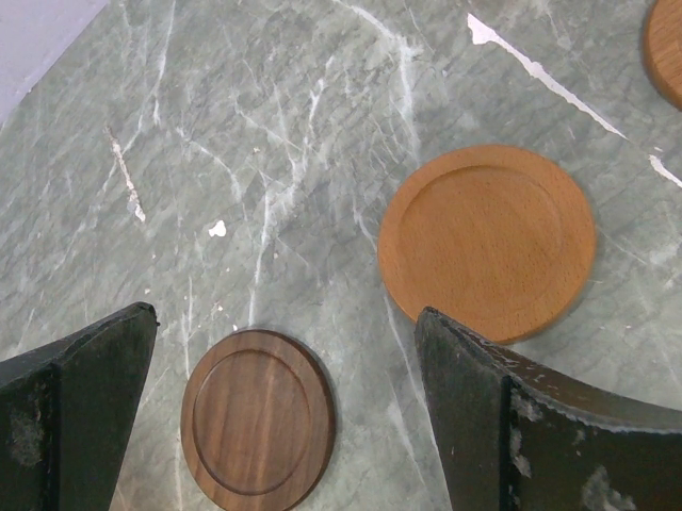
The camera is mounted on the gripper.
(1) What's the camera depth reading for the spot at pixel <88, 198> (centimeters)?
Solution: around 33 centimetres
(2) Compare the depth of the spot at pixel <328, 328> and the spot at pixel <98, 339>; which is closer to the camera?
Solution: the spot at pixel <98, 339>
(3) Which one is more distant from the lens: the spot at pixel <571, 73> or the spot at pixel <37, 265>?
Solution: the spot at pixel <37, 265>
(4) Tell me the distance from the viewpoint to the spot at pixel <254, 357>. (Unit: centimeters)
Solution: around 24 centimetres
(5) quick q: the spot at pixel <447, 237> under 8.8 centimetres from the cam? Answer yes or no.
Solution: no
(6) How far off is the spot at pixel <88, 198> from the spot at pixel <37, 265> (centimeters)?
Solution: around 7 centimetres
